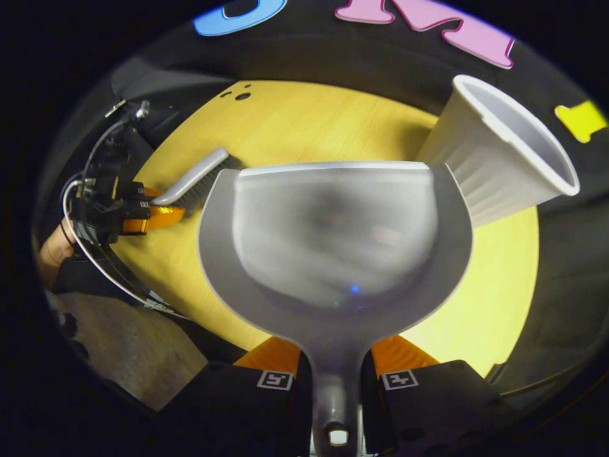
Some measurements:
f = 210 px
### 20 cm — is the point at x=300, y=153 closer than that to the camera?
No.

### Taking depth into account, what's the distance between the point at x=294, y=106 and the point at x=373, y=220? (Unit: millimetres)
Close to 465 mm.

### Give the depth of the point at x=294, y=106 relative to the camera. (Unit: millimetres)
444 mm or so.

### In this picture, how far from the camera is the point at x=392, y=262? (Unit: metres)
Somewhere near 0.144 m.

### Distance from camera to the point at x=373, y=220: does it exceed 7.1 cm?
Yes.

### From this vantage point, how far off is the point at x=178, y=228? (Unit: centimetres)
The camera is 34.3 cm from the point at x=178, y=228.

